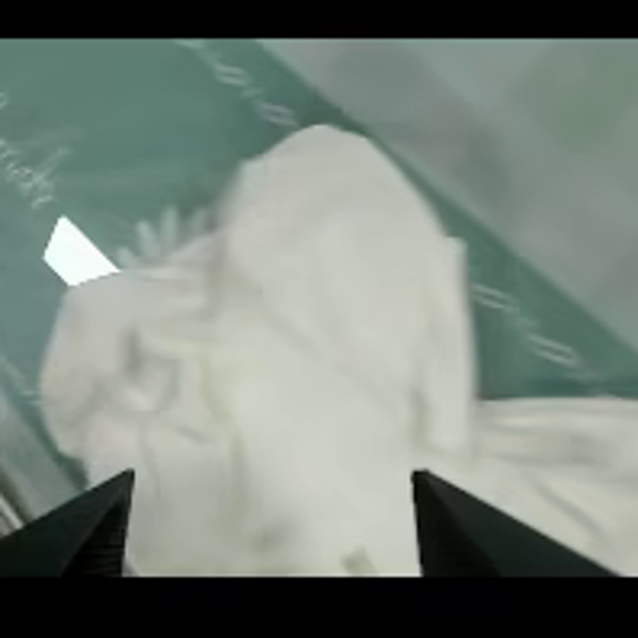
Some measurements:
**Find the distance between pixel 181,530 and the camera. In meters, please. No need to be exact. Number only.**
0.42

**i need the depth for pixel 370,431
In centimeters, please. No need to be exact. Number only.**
36

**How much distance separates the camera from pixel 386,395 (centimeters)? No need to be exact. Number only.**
36

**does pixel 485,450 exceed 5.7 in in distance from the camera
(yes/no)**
Yes

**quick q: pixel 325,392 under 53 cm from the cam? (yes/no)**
Yes

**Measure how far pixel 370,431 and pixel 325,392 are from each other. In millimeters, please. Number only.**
29

